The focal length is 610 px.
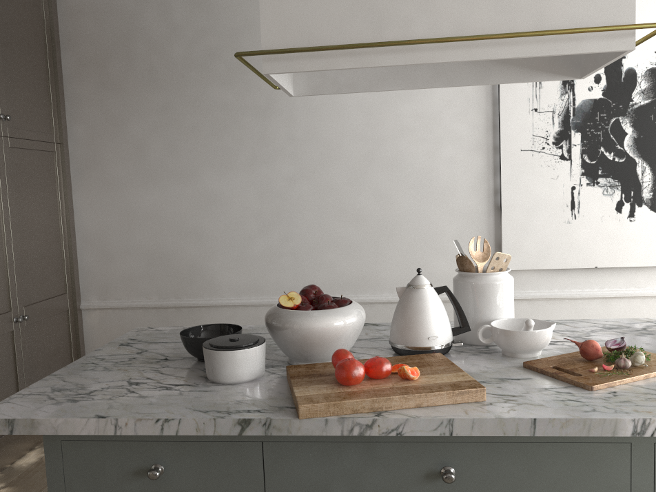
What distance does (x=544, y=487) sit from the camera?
1.30 metres

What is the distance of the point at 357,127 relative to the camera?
3.10 meters

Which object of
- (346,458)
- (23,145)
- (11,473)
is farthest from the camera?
(23,145)

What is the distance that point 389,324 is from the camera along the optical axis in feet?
6.77

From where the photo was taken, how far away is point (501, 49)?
4.86 ft

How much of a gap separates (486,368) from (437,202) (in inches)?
65.5

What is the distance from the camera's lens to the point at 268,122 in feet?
10.3

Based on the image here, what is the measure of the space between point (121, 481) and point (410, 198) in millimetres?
2080

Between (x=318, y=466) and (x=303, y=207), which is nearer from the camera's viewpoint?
(x=318, y=466)

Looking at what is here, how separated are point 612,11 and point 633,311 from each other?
6.60 ft

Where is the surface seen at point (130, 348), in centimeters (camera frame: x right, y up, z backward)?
(-61, -32, -188)

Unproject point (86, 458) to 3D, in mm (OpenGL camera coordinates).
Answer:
(-556, -490, -1407)

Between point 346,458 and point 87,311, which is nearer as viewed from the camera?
point 346,458

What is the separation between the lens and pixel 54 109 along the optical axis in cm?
319

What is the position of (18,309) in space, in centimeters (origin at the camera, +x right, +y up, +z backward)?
(-144, -29, -284)

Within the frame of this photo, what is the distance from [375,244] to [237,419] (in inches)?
77.8

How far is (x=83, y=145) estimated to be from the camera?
3.27 metres

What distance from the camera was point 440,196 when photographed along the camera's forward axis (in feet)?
10.1

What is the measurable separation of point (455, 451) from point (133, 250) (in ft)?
7.96

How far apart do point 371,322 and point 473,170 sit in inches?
36.8

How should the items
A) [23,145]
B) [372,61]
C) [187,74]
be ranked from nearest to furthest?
[372,61]
[23,145]
[187,74]

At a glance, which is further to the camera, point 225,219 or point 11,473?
point 225,219

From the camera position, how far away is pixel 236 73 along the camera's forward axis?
315 centimetres
